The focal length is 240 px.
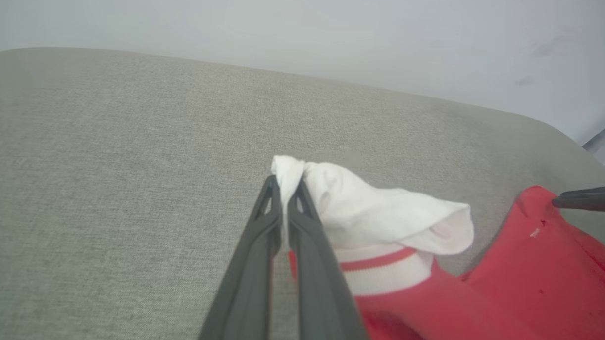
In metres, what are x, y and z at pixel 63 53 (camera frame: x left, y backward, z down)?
(0.348, -0.323, -0.169)

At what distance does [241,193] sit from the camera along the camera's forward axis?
211 millimetres

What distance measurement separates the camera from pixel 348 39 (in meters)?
0.54

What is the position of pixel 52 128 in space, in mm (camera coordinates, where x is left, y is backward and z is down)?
(241, -217, -39)

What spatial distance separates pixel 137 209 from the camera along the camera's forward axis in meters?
0.18

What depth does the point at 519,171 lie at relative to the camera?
1.070ft

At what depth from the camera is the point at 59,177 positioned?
0.18m

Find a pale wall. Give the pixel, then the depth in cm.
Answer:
[326,27], 51.9 cm

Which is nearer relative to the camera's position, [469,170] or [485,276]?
[485,276]

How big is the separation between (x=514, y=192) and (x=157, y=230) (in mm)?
382

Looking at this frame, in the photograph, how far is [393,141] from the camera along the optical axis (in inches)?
12.12

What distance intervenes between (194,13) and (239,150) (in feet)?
1.36

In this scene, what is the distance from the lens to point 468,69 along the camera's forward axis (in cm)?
62.3

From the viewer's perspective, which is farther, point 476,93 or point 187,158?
point 476,93

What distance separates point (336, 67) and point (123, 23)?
47.7 centimetres

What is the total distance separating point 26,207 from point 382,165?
1.030ft

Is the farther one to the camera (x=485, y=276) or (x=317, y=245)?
(x=485, y=276)

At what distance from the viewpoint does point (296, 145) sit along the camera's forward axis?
10.43 inches
